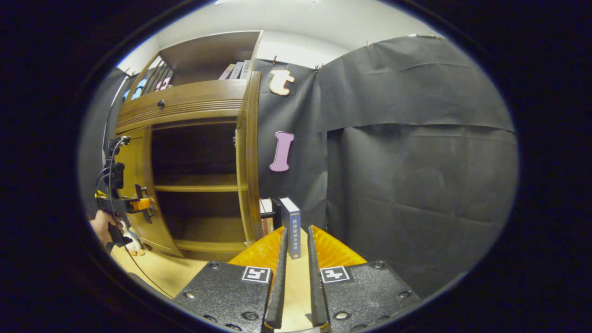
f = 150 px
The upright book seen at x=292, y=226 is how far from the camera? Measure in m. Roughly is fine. 0.52 m
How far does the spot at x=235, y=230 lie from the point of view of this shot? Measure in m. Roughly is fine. 0.62 m
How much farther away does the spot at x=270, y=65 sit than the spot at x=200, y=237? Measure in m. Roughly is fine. 0.46 m
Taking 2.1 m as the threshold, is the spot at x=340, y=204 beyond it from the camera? no
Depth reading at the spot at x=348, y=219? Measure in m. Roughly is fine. 0.86 m
